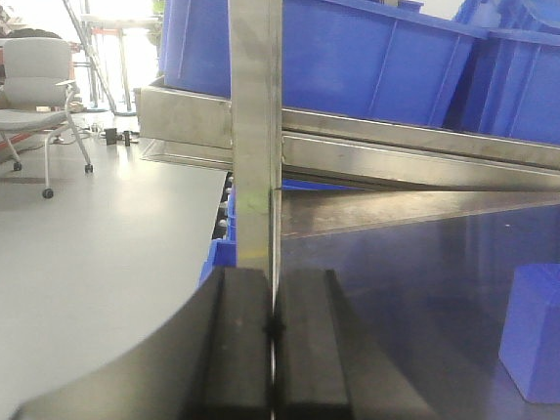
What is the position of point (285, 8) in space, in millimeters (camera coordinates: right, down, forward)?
(8, -273, 644)

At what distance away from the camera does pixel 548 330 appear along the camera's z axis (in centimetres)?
27.8

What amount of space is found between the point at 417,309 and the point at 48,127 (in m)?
2.664

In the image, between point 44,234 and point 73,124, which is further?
point 73,124

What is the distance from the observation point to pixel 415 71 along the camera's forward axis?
70.9cm

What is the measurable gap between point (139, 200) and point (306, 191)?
2.053 meters

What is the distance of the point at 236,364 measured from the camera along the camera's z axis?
0.273 feet

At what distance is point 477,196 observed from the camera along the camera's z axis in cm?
64.6

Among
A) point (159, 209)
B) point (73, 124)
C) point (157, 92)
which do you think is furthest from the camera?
point (73, 124)

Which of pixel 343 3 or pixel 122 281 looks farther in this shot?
pixel 122 281

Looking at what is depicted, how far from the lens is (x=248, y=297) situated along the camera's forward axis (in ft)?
0.337

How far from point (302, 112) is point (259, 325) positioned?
56.5 cm

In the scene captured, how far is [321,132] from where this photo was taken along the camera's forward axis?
645mm

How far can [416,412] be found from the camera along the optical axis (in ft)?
0.229

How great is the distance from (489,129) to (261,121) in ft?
1.113

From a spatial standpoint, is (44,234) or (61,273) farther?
(44,234)

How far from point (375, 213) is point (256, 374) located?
0.500m

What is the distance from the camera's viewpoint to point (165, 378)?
0.235 feet

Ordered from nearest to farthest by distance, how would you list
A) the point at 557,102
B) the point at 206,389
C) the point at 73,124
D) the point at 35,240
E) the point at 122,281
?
the point at 206,389 < the point at 557,102 < the point at 122,281 < the point at 35,240 < the point at 73,124

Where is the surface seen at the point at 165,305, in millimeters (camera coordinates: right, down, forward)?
(-389, 324, 1651)

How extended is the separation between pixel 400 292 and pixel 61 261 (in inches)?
71.02

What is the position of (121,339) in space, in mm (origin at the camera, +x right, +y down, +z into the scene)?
(-482, 394, 1481)

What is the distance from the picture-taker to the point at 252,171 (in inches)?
24.00
